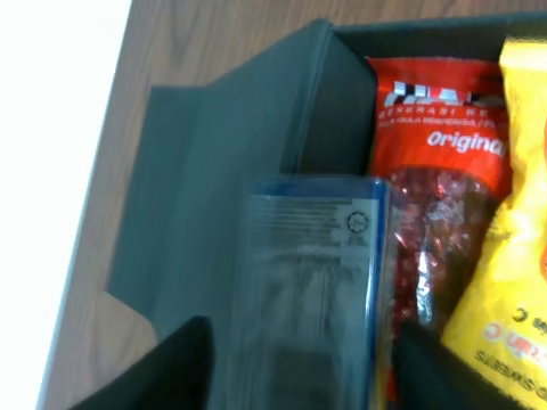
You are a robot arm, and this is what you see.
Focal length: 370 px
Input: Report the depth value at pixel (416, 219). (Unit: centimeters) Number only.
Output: 13.9
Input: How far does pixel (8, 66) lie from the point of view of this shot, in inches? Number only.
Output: 14.6
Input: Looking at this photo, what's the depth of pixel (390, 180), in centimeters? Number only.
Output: 15.1
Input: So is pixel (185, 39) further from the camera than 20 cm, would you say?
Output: yes
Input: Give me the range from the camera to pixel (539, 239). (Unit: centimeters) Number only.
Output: 11.1
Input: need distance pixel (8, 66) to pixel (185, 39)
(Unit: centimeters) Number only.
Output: 17.5
